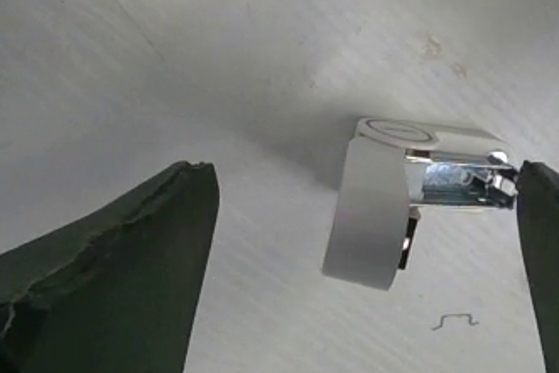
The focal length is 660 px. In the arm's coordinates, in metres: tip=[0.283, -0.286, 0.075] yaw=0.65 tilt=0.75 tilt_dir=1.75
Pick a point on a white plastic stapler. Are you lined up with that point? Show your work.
White plastic stapler: at (404, 198)
Spot straight below the gripper: (362, 174)
Error right in the picture ≈ 0.006 m
Error up in the picture ≈ -0.003 m
Picture right, in the arm's axes = (cos(yaw), sin(yaw)) = (cos(0.65), sin(0.65)) = (0.796, 0.605)
Picture up, in the arm's axes = (-sin(yaw), cos(yaw)) = (-0.605, 0.796)
Move = error right · picture right + error up · picture up = 0.006 · (0.796, 0.605) + (-0.003) · (-0.605, 0.796) = (0.007, 0.001) m
New position = tip + move = (0.283, -0.286) + (0.007, 0.001) = (0.290, -0.285) m
Length of the move = √(0.007² + 0.001²) = 0.007 m
Lined up (within 0.02 m)? 0.007 < 0.02, so yes
